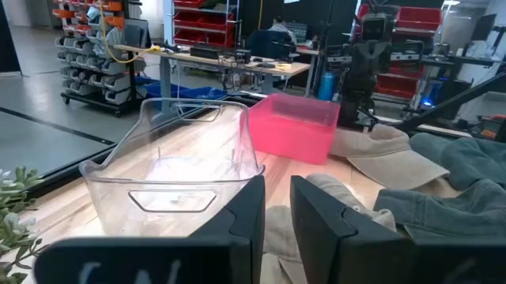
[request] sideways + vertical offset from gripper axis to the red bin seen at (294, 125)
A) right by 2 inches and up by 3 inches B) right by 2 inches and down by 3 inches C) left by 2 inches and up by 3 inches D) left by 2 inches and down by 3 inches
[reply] B
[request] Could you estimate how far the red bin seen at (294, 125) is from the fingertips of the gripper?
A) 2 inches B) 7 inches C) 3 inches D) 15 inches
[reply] D
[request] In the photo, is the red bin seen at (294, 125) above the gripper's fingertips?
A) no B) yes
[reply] B
